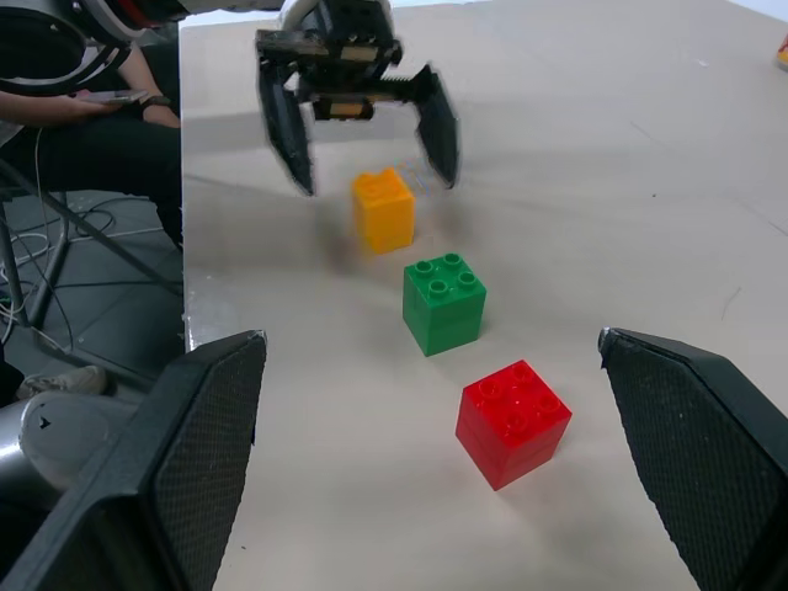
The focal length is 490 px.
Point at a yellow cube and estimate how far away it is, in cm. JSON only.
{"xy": [383, 209], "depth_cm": 27.0}
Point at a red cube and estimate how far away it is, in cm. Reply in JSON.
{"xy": [514, 422], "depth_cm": 17.5}
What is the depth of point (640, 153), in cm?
37.6
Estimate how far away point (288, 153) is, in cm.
24.6
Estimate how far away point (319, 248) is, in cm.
29.7
